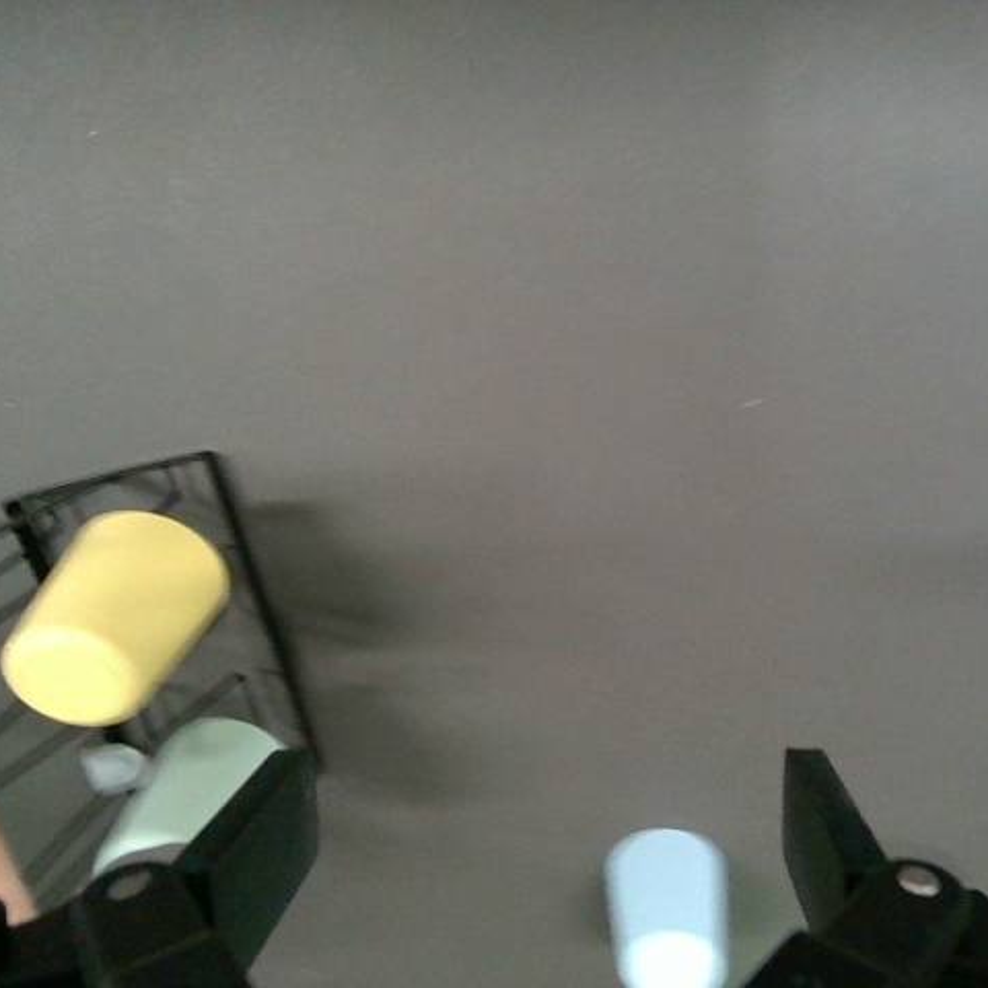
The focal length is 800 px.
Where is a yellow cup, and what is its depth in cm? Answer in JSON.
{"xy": [138, 585], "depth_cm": 37.7}
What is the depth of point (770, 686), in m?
0.517
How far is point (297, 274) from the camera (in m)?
0.447
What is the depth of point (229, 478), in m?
0.483
